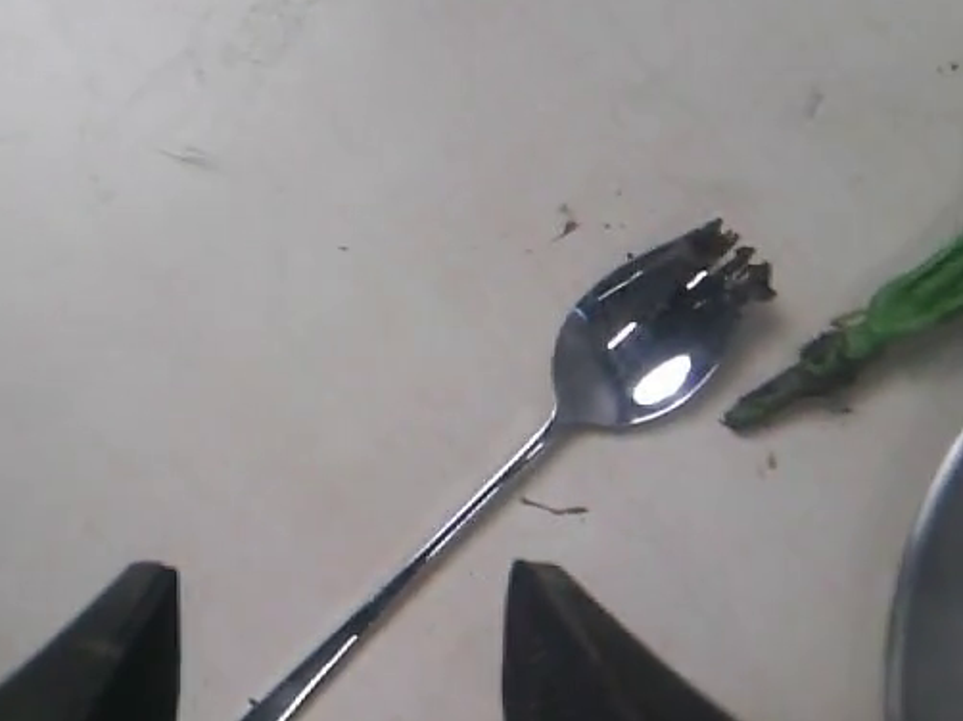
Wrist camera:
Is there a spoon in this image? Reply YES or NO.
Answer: YES
